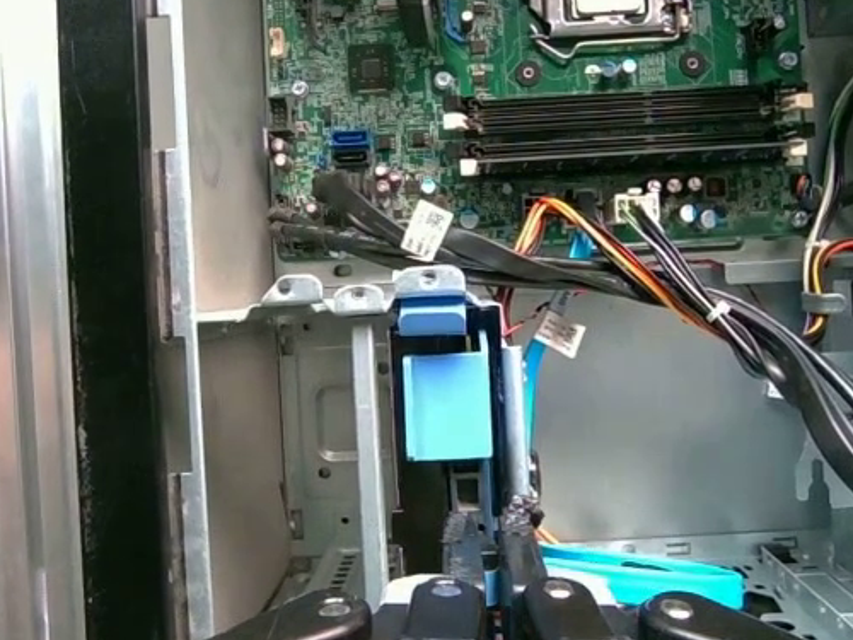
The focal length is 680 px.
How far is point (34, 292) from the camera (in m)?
0.33
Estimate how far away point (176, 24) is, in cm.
16.0
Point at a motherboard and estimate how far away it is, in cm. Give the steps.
Pixel: (499, 36)
Endpoints: (266, 54), (800, 54)
Apparent span = 800 - 266 = 534 px
Real span: about 24.3 cm
Distance = focal length * real span / apparent span = 680 * 24.3 / 534 = 30.9 cm
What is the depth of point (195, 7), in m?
0.24
